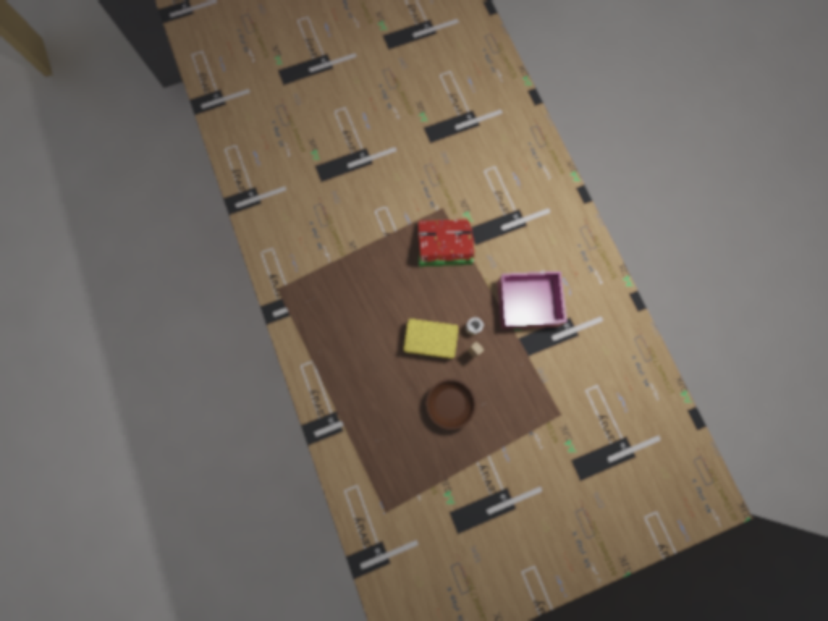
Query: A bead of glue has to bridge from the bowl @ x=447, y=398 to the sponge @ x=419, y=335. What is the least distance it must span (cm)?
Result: 4.5 cm
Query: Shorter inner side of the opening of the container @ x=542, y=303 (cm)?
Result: 10.9 cm
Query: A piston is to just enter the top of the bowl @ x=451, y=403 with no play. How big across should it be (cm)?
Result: 10.0 cm
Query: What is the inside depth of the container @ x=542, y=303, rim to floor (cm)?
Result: 5.4 cm
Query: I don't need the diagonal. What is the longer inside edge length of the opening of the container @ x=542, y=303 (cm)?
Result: 12.7 cm
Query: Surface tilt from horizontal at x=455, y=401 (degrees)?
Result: 1 deg
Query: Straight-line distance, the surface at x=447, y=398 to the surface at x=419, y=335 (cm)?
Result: 15.5 cm
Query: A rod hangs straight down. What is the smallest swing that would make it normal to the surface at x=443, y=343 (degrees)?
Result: 0 deg
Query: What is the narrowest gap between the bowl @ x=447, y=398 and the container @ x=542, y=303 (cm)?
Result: 15.5 cm
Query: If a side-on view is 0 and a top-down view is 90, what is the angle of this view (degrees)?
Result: 78 deg
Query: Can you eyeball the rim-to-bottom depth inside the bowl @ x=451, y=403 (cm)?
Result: 2.5 cm
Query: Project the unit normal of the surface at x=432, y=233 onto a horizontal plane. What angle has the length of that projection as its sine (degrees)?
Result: 24 deg
